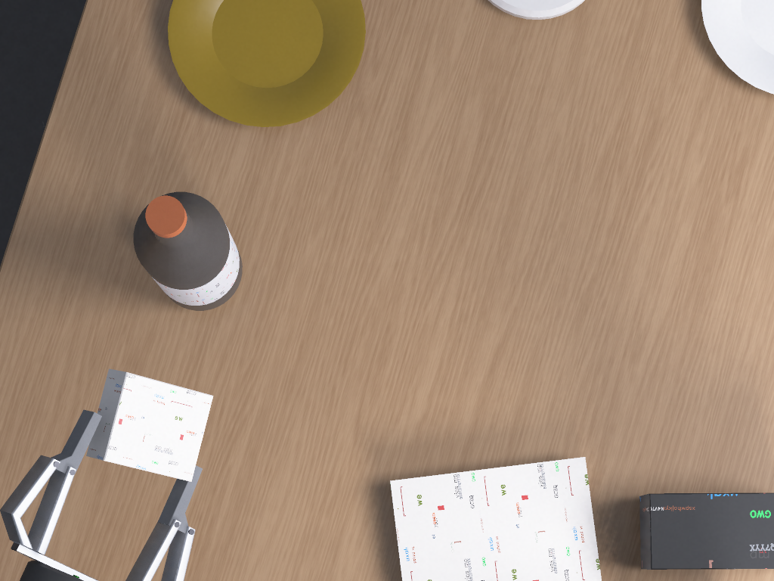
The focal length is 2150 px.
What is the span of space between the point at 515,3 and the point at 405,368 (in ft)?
1.131

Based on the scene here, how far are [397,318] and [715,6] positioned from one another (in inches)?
15.89

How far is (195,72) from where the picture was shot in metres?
1.941

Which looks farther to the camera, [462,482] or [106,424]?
[462,482]

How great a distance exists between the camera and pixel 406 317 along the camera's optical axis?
1926mm

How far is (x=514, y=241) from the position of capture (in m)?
1.934

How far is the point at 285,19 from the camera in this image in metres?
1.956

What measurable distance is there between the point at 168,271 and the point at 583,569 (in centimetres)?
45.6

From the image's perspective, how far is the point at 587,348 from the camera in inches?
75.66

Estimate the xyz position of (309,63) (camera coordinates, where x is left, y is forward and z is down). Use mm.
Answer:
(70, 1951, -205)

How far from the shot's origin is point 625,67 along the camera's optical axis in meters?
1.954

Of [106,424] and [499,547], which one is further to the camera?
[499,547]

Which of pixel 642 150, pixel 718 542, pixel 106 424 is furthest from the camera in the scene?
pixel 642 150

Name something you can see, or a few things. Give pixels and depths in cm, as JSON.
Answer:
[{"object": "bottle", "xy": [188, 250], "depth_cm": 170.4}]

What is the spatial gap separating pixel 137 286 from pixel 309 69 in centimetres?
25.0

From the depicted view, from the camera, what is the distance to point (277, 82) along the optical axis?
6.394 feet

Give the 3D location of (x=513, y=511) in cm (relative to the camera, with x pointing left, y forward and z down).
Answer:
(-11.1, 188.0, 19.3)

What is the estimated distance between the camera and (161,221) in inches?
64.27
